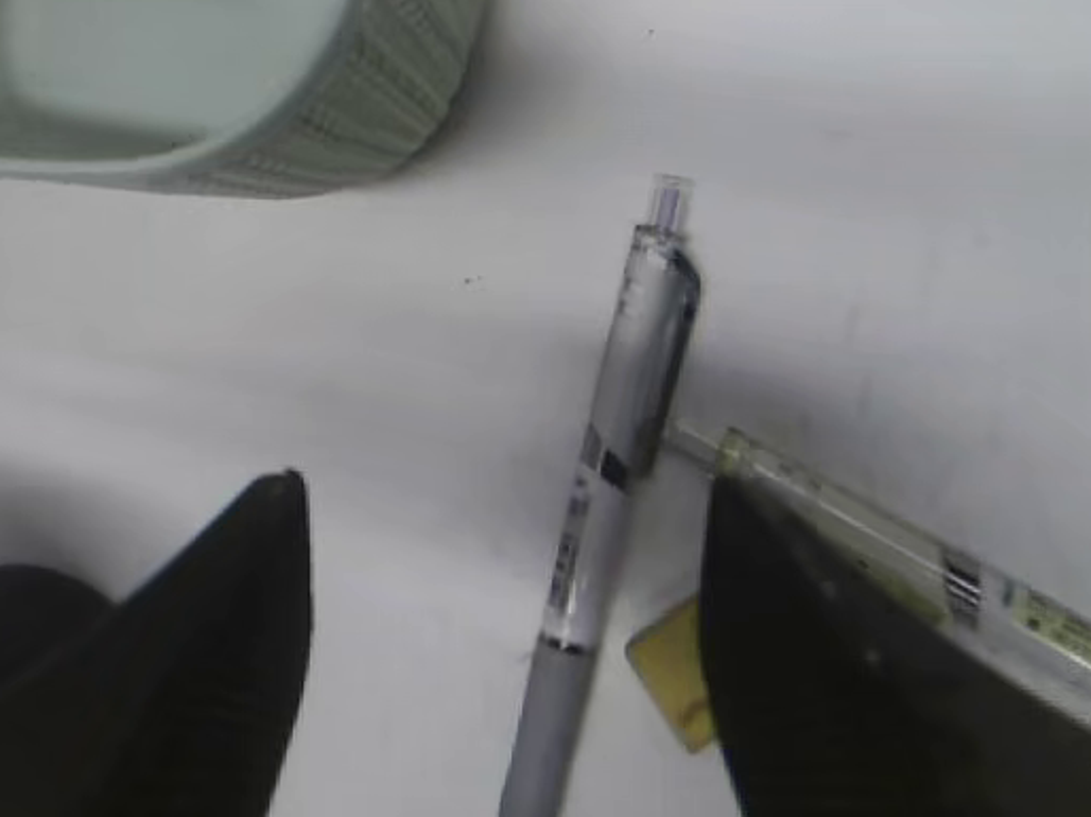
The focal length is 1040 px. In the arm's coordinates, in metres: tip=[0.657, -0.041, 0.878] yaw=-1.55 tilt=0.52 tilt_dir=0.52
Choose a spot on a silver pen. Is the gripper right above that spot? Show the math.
Silver pen: pixel (663, 287)
Where the gripper would land: (614, 484)
Error right in the picture: about 0.010 m
Error up in the picture: about 0.040 m
Picture right, in the arm's axes = (cos(yaw), sin(yaw)) = (cos(-1.55), sin(-1.55)) = (0.021, -1.000)
Picture up, in the arm's axes = (-sin(yaw), cos(yaw)) = (1.000, 0.021)
Move = error right * picture right + error up * picture up = 0.010 * (0.021, -1.000) + 0.040 * (1.000, 0.021) = (0.040, -0.009) m
Target = tip + move = (0.657, -0.041) + (0.040, -0.009) = (0.697, -0.050) m
Length of the move = sqrt(0.040^2 + (-0.009)^2) = 0.041 m
Lined up (within 0.02 m)? 0.041 >= 0.02, so no
